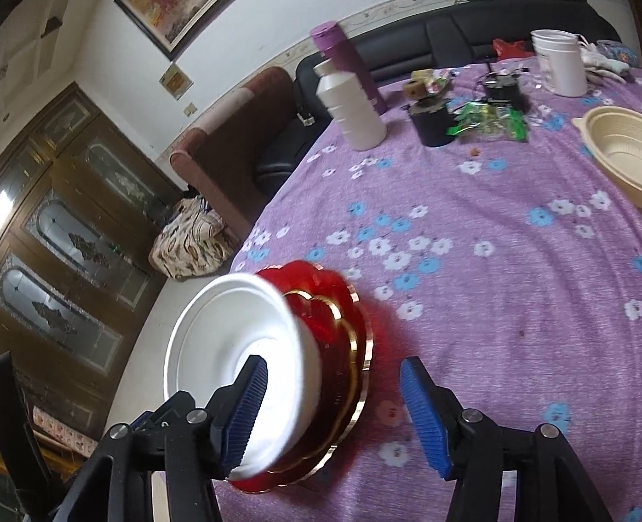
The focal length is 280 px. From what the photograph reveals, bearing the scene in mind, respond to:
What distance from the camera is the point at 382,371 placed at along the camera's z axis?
0.637ft

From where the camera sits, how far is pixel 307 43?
1.439m

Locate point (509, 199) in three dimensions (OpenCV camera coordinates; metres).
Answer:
(0.188, -0.066, 0.234)

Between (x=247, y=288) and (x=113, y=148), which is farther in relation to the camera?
(x=113, y=148)

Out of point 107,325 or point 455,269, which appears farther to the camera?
point 107,325

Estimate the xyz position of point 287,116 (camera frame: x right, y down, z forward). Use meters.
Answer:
(-0.218, -0.920, 1.623)

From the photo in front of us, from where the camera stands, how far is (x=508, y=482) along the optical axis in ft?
0.342

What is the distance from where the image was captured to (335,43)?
0.417 meters

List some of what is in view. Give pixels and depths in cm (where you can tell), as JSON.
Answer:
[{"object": "plates", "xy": [343, 362], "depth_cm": 20.7}, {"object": "cream plastic bowl", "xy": [633, 155]}, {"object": "white cup", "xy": [559, 63]}, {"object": "black jar", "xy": [435, 123], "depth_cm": 32.6}]

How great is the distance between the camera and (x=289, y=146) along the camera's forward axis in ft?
4.652

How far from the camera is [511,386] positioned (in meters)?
0.145

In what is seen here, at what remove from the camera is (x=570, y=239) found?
17.3 cm

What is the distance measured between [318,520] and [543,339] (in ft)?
0.702

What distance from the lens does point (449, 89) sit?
0.440 m

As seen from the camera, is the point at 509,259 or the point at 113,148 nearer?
the point at 509,259

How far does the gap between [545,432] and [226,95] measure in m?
2.532

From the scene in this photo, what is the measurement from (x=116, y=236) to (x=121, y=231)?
0.083 metres

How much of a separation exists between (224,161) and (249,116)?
332 mm
